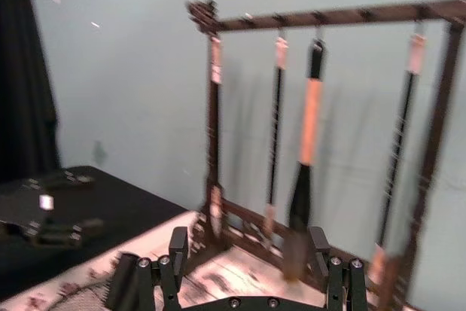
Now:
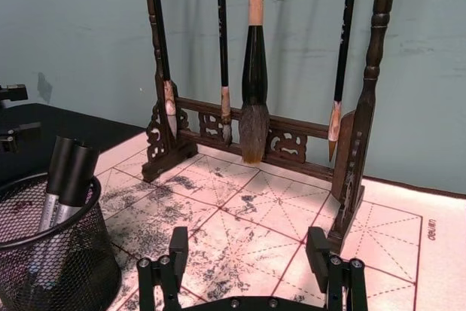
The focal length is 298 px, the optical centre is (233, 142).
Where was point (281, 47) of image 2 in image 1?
[325, 161]
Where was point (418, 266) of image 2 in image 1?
out of view
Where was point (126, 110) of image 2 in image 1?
[170, 188]
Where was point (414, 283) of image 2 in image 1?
out of view
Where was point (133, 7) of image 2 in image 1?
[191, 103]
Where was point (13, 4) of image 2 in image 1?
[89, 84]
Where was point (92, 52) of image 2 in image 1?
[148, 133]
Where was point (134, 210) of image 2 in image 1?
out of view
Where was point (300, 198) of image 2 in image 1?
out of view
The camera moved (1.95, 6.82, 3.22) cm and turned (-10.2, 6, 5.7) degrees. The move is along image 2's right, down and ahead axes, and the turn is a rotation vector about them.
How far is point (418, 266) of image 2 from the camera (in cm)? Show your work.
Same point in image 1: out of view, so can't triangulate
Estimated depth ≈ 26.0 cm
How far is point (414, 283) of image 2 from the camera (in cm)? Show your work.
Same point in image 1: out of view, so can't triangulate
Estimated depth ≈ 24.5 cm
